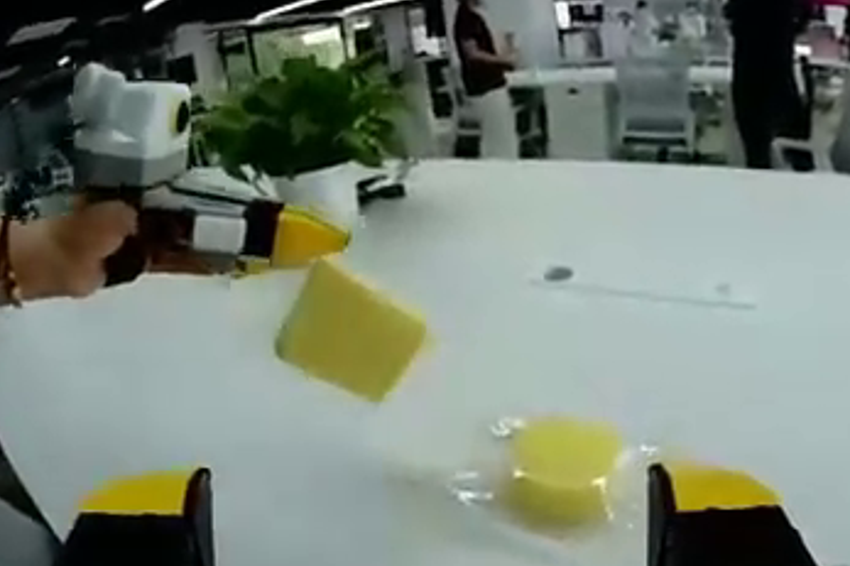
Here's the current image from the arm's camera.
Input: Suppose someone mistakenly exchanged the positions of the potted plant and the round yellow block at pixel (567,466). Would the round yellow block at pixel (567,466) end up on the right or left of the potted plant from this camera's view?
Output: left
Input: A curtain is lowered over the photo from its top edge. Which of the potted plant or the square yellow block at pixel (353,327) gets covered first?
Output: the potted plant
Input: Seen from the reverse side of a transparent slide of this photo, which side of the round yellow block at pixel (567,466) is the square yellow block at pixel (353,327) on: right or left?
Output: right
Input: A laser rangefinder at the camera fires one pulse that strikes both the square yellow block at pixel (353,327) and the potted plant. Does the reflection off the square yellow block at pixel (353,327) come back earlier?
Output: yes
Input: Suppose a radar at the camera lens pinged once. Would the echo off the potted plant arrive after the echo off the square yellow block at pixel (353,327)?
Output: yes
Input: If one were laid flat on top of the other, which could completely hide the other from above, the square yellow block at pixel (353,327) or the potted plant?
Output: the potted plant
